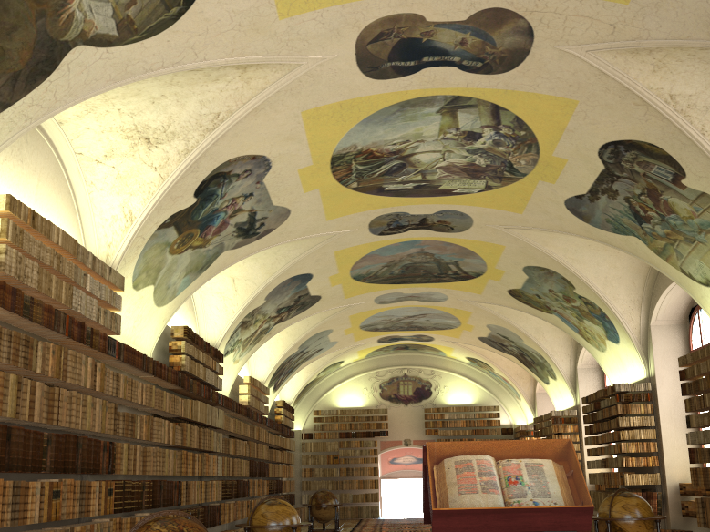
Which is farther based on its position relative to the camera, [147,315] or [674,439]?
[674,439]

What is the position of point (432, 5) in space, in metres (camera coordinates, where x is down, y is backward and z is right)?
(-3.28, -10.36, 0.98)

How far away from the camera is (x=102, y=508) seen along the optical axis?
36.6 feet

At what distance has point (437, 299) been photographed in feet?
87.5

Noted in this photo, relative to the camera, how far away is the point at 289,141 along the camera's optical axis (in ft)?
43.7

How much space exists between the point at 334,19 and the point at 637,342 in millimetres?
13096

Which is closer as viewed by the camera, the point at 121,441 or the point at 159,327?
the point at 121,441

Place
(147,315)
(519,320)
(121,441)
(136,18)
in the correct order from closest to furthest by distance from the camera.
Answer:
(136,18) < (121,441) < (147,315) < (519,320)

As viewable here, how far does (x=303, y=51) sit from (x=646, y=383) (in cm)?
1294

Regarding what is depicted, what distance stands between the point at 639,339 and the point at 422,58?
37.6ft

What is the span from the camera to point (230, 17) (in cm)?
963

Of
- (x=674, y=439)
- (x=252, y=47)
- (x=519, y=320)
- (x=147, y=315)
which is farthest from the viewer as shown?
(x=519, y=320)

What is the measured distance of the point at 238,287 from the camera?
19834 millimetres

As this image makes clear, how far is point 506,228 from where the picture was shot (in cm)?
1864

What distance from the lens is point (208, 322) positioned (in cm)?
2029

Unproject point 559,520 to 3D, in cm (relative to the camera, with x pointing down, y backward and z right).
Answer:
(199, -623, 159)

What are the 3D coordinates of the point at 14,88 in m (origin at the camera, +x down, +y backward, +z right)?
(-1.82, -8.38, -3.50)

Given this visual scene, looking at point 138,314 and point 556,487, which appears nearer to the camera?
point 556,487

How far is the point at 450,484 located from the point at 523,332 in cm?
2134

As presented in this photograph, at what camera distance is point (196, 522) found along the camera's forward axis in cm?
719

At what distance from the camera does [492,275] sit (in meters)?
22.6

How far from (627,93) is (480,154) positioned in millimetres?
3569

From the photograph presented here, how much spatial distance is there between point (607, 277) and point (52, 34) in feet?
48.5
